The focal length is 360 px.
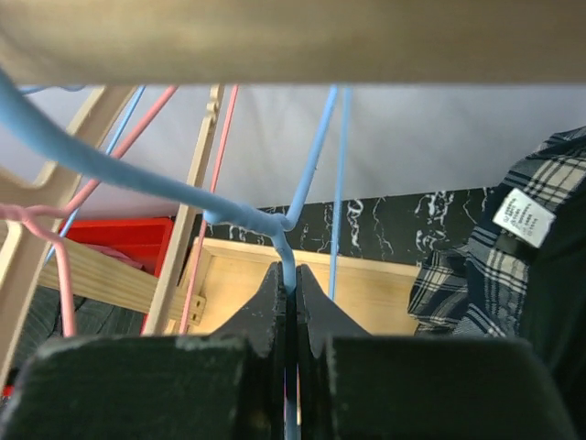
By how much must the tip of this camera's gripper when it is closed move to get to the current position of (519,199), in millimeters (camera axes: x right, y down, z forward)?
(163, -37, 108)

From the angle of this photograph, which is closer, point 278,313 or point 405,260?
point 278,313

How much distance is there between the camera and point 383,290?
21.86 inches

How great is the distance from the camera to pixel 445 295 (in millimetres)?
452

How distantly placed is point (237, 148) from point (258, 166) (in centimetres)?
5.3

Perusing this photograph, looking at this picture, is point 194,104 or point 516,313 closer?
point 516,313

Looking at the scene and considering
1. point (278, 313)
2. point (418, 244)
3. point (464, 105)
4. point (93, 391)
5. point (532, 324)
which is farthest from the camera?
point (418, 244)

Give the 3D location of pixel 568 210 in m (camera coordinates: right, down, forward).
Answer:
(0.191, -0.010, 0.249)

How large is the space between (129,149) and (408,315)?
47.3 cm

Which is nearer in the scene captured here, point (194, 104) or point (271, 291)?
point (271, 291)

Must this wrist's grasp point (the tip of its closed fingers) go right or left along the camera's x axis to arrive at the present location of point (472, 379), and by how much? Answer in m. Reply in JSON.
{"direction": "right", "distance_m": 0.017}

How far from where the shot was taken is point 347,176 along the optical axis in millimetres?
583

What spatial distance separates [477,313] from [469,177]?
0.437 metres

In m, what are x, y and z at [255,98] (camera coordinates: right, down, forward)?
(-0.050, -0.150, 0.429)

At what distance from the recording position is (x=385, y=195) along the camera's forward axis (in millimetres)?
636

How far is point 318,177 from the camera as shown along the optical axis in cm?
58.8

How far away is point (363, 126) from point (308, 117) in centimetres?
7.4

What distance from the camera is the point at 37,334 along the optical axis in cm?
60.7

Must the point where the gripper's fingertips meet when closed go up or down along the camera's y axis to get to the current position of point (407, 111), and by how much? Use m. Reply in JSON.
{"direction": "up", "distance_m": 0.160}

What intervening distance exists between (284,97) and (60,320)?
53.6cm

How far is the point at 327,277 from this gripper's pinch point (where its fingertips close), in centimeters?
44.1

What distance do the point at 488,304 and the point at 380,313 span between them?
336mm

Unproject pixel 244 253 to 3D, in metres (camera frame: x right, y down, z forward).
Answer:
(-0.088, 0.049, 0.602)

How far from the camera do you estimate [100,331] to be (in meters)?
0.575

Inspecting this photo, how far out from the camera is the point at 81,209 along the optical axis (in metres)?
0.679

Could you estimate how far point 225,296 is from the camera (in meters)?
0.610

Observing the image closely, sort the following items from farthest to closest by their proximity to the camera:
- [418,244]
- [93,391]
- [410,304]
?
[418,244]
[410,304]
[93,391]
